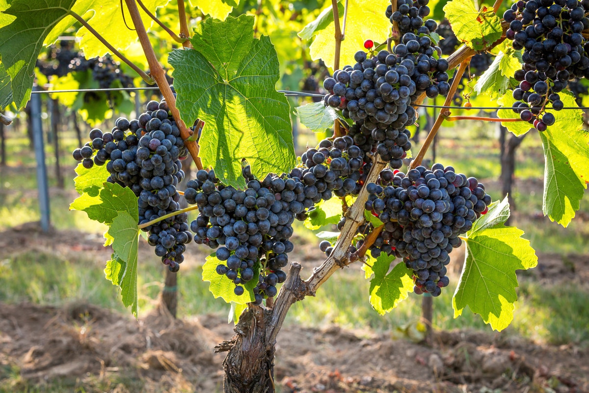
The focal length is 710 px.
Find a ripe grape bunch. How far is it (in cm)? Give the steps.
Location: (147, 174)
Opposite edges: (122, 117), (179, 266)
Size in the image = √((179 − 122)² + (266 − 117)²) = 160 px
True size ≈ 19.3 cm
Depth = focal length × true size / size in the image = 710 × 19.3 / 160 = 85.6 cm
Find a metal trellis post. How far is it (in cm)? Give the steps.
Location: (40, 159)
Opposite edges: (34, 85), (46, 231)
Size in the image = √((46 − 34)² + (231 − 85)²) = 146 px
True size ≈ 72.1 cm
Depth = focal length × true size / size in the image = 710 × 72.1 / 146 = 350.6 cm
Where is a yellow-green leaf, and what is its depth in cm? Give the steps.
Location: (235, 99)
Opposite edges: (208, 18), (261, 178)
Size in the image = √((261 − 208)² + (178 − 18)²) = 169 px
True size ≈ 19.0 cm
Depth = focal length × true size / size in the image = 710 × 19.0 / 169 = 79.8 cm
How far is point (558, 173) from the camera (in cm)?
95.1
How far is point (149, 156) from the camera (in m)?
0.83
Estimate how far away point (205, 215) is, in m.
0.84
